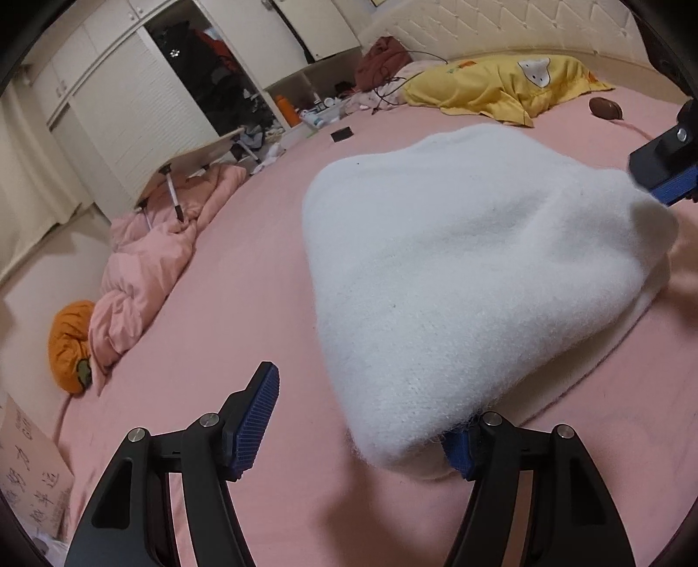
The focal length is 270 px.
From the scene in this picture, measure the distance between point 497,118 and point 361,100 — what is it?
3.016ft

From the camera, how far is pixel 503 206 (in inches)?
4.32

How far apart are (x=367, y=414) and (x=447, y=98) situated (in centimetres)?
71.8

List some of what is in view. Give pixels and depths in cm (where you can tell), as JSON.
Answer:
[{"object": "yellow pillow", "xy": [502, 87]}, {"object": "fluffy white sweater", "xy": [458, 271], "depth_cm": 9.5}, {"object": "small folding table", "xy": [196, 153], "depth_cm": 87.5}, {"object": "heaped pink duvet", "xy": [148, 271], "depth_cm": 50.9}, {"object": "orange cushion", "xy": [70, 345]}, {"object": "wardrobe", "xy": [131, 100]}]

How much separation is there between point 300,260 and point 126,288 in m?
0.519

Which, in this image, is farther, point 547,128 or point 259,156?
point 259,156

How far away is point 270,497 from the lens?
0.130 m

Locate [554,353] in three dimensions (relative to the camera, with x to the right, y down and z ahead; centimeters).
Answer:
(7.6, 2.1, 7.6)

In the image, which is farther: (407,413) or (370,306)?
(370,306)

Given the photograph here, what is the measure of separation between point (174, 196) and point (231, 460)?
1006 millimetres

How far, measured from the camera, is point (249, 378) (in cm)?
21.7

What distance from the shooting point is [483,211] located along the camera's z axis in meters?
0.111

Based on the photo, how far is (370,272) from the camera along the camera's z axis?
11.2 cm

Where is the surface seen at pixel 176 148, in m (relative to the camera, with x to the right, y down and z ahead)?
(-0.964, -0.825, 1.110)

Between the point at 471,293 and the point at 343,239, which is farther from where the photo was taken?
the point at 343,239

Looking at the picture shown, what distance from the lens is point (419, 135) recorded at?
1.531 feet

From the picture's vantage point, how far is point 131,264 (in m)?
0.509

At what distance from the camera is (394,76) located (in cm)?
82.5
